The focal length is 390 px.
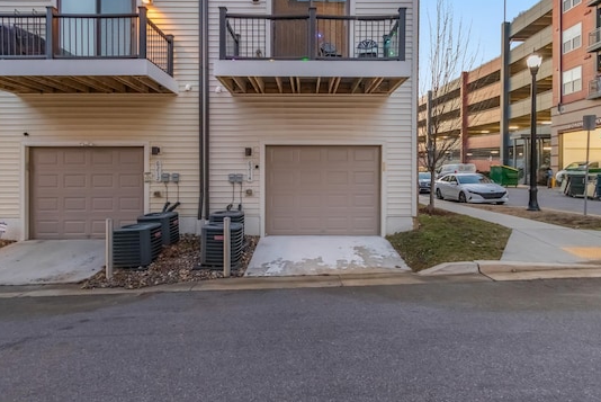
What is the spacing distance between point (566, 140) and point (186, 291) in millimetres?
31845

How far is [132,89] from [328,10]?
16.0 feet

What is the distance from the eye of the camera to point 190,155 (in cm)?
911

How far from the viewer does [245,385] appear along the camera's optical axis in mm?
3249

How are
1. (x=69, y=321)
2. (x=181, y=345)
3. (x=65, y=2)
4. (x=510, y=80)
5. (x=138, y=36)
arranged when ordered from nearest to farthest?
(x=181, y=345), (x=69, y=321), (x=138, y=36), (x=65, y=2), (x=510, y=80)

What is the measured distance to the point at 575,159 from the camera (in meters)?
28.8

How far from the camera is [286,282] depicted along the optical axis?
6.44m

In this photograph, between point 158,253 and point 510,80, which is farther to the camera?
point 510,80

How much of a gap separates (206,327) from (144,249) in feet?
10.4

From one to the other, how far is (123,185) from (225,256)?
4068 mm

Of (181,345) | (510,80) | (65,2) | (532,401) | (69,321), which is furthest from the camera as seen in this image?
(510,80)

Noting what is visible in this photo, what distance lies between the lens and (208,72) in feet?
29.4

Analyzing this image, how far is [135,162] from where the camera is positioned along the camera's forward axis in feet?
30.4

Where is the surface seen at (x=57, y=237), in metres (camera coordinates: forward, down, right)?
(9.36, 0.84, -5.70)

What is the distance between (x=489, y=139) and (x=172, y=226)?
137 ft

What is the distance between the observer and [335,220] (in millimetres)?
9271

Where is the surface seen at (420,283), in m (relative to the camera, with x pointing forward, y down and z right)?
(6.13, 1.29, 1.89)

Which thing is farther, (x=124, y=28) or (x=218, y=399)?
(x=124, y=28)

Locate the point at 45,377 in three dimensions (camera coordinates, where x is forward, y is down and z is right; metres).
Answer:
(3.46, 1.51, -2.18)

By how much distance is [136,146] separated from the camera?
917cm

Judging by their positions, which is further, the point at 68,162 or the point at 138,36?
the point at 68,162

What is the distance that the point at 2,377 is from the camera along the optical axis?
3482 millimetres

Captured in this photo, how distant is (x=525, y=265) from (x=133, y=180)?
27.6 feet
